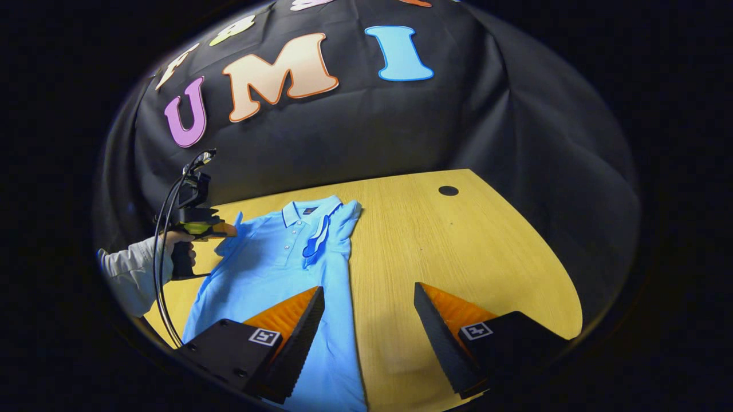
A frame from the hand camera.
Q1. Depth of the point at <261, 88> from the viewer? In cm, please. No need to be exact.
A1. 35cm

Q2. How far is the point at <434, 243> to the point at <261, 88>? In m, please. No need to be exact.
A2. 0.64m

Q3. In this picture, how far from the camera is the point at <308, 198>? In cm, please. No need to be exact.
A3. 54cm

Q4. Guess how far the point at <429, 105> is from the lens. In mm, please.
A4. 449mm

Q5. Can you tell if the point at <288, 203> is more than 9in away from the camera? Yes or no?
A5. yes

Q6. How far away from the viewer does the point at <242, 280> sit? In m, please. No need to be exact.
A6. 0.28m

